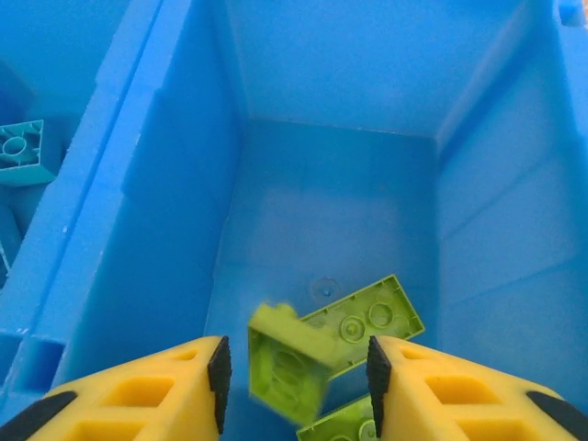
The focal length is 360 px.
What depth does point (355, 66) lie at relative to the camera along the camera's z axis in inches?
7.46

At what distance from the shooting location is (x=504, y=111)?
15.5cm

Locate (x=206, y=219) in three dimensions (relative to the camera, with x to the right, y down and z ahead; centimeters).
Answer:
(-4.5, 0.1, 17.8)

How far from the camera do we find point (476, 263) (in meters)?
0.162

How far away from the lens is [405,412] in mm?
68

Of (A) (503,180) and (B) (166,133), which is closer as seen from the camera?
(B) (166,133)

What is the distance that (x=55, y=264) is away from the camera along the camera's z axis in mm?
92

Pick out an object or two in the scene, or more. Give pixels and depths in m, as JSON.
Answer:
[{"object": "blurred lime brick", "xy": [285, 367], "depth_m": 0.147}]

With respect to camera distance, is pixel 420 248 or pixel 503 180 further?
pixel 420 248

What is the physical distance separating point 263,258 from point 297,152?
7.3cm

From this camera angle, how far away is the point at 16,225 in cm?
20.9

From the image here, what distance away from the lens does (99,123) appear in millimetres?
109

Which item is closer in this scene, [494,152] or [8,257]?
[494,152]

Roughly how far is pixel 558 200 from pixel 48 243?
15.2cm

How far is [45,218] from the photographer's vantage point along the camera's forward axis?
0.318 ft

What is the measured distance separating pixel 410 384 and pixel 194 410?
4.1 cm

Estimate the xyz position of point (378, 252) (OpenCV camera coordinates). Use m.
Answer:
(0.047, 0.020, 0.208)

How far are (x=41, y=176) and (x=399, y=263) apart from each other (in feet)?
0.709
